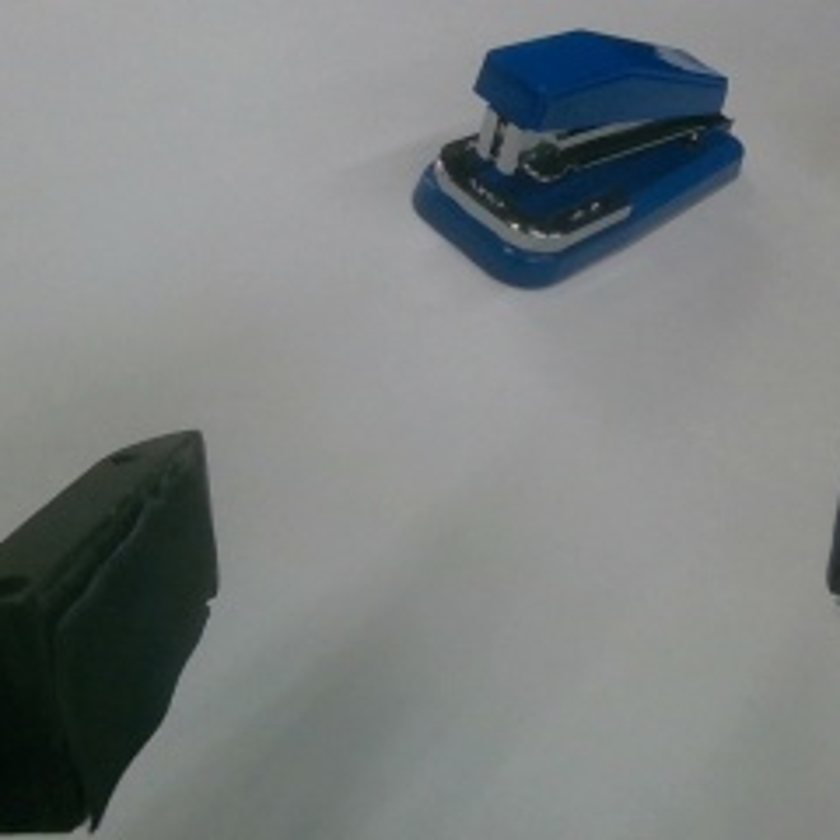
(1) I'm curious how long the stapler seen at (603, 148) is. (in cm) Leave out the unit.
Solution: 10.3
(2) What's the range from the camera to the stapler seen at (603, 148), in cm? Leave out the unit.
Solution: 23.9
